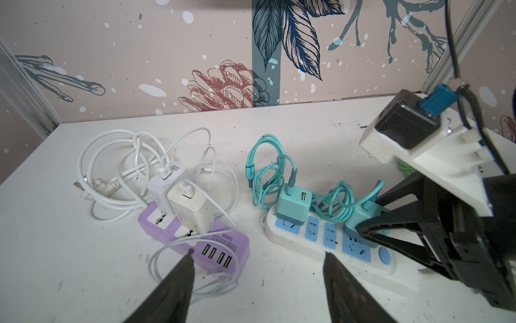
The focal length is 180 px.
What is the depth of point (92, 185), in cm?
27.9
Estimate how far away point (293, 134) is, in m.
0.448
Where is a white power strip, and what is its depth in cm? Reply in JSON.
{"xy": [382, 267], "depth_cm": 21.9}
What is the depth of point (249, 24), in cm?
45.5
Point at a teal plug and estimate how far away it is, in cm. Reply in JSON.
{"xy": [293, 206], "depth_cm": 22.6}
